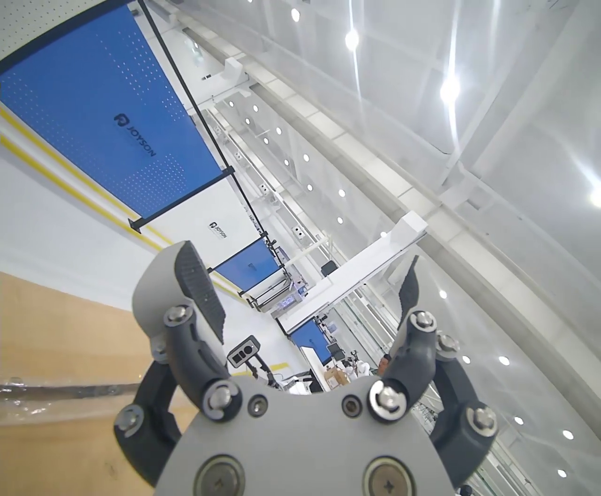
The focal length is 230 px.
Camera-to-spot at pixel column 346, row 153 range, in m? Use a full sentence.
Answer: The distance from the camera to the spot at pixel column 346, row 153 is 8.54 m.
If I drew a straight line from the spot at pixel column 315, row 311 to the spot at pixel column 337, row 288, how long would it be, in m? Use a full sentence.
Answer: The direct distance between the spot at pixel column 315, row 311 and the spot at pixel column 337, row 288 works out to 1.00 m.
How far does the spot at pixel column 520, row 81 lie from the point of view of this shot, in m? Use a full sentence.
Answer: The depth of the spot at pixel column 520, row 81 is 4.04 m.
What depth would a depth sensor at the camera report for the spot at pixel column 315, row 311, in m? Use a full sentence.
Answer: From the viewpoint of this photo, the spot at pixel column 315, row 311 is 6.83 m away.
